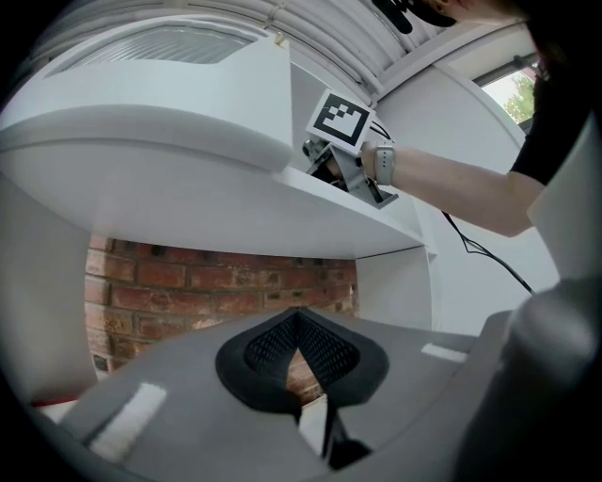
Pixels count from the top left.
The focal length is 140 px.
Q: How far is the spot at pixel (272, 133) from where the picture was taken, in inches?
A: 2.1 inches.
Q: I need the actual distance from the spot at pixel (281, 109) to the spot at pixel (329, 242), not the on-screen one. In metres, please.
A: 0.186 metres.
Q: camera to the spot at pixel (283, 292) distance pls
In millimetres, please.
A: 386 millimetres.
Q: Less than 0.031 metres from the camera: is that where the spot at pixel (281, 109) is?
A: No.
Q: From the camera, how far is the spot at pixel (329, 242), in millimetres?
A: 221 millimetres.
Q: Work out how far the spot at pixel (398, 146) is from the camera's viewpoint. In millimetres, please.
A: 156 millimetres.
